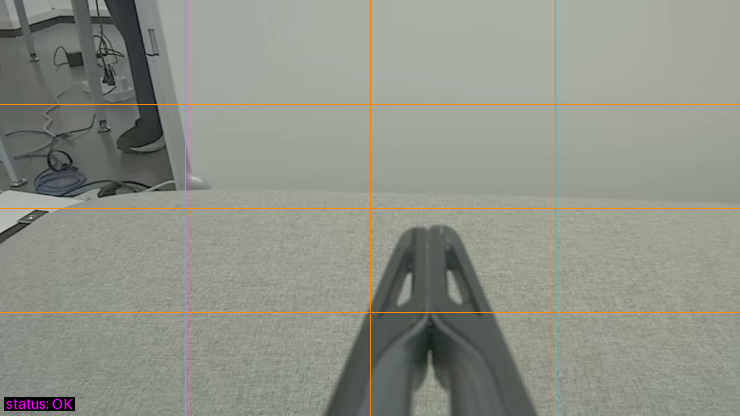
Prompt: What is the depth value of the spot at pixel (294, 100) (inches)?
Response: 26.7

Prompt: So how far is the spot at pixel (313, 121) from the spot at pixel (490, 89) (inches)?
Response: 9.7

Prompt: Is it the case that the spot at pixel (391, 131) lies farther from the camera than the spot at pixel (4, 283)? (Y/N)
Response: Y

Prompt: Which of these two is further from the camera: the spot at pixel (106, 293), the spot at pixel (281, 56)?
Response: spot at pixel (281, 56)

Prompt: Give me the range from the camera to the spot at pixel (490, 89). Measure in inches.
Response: 25.2

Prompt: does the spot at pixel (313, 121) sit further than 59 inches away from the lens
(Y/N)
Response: N

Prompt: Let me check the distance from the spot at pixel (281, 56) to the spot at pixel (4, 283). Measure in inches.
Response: 16.0

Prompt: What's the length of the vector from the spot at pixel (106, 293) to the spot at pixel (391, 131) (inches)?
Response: 17.1

